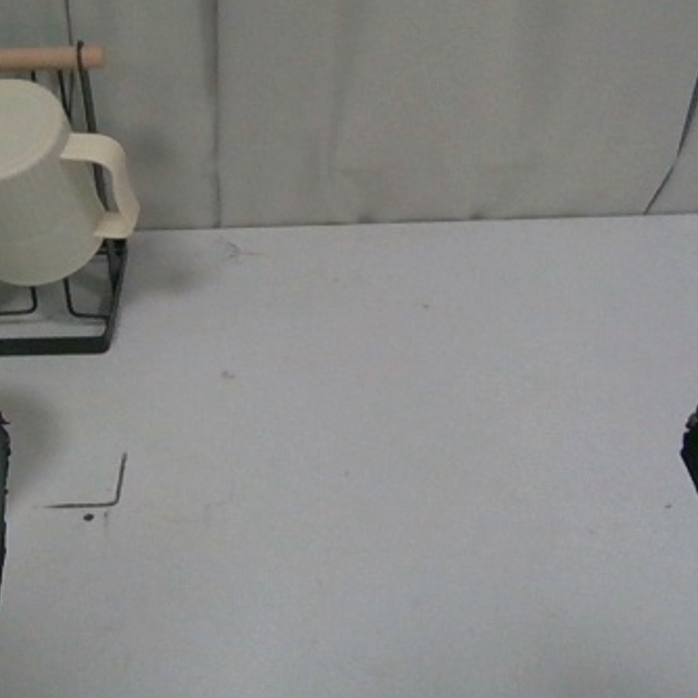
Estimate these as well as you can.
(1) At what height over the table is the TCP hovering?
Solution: 26.5 cm
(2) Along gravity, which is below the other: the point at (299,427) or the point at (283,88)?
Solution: The point at (299,427)
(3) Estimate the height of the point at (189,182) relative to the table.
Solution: 4.7 cm
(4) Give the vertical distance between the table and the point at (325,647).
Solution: 0.0 cm
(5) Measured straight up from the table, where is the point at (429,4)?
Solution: 18.2 cm
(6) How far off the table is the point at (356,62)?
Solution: 14.2 cm
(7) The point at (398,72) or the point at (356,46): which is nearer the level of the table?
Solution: The point at (398,72)
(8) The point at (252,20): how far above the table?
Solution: 17.5 cm
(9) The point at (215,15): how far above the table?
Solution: 17.7 cm
